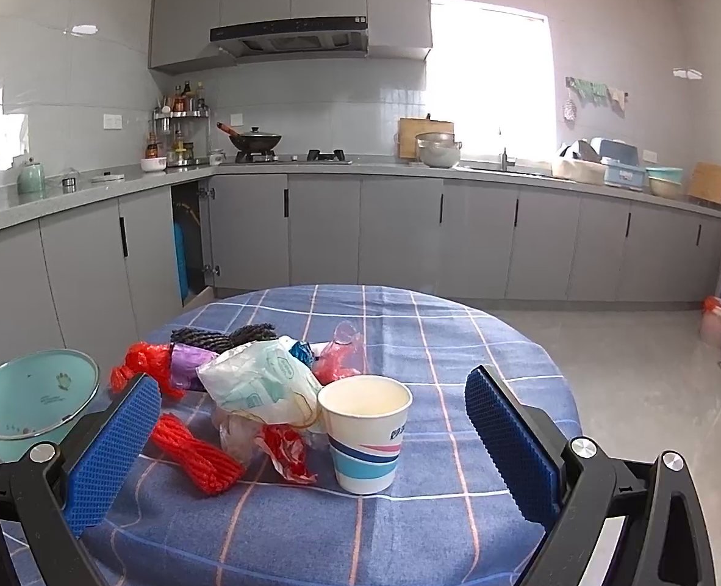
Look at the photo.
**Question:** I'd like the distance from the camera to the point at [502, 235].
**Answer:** Looking through the camera, the point at [502, 235] is about 1.94 m away.

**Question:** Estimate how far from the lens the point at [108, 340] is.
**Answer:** The camera is separated from the point at [108, 340] by 1.11 m.

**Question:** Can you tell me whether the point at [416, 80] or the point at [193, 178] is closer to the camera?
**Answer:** Of the point at [416, 80] and the point at [193, 178], the lower depth value goes to the point at [193, 178].

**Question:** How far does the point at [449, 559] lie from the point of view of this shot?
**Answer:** The point at [449, 559] is at a depth of 0.22 m.

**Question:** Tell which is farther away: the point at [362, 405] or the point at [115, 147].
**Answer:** Between the point at [362, 405] and the point at [115, 147], the one lying at greater depth is the point at [115, 147].

